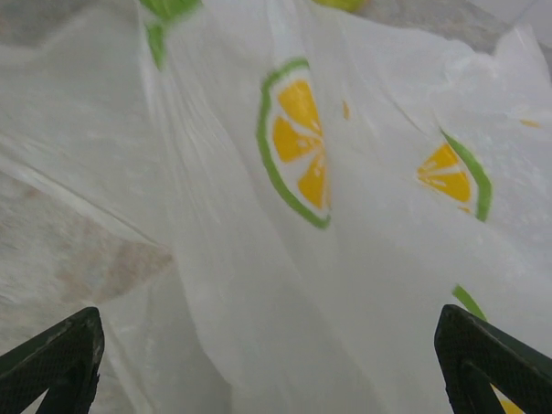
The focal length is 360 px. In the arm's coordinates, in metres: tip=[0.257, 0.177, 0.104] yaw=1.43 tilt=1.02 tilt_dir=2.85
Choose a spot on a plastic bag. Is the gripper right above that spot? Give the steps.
Plastic bag: at (347, 183)
Spot straight below the gripper: (224, 366)
Gap right in the picture ≈ 0.078 m
Gap up in the picture ≈ 0.117 m
Picture right, in the arm's axes = (cos(yaw), sin(yaw)) = (cos(1.43), sin(1.43)) = (0.140, 0.990)
Picture up, in the arm's axes = (-sin(yaw), cos(yaw)) = (-0.990, 0.140)
Move = gap right × picture right + gap up × picture up = 0.078 × (0.140, 0.990) + 0.117 × (-0.990, 0.140) = (-0.105, 0.094) m
New position = tip + move = (0.257, 0.177) + (-0.105, 0.094) = (0.152, 0.271) m
Length of the move = √((-0.105)² + 0.094²) = 0.141 m
Lined up (within 0.02 m)? 0.141 ≥ 0.02, so no
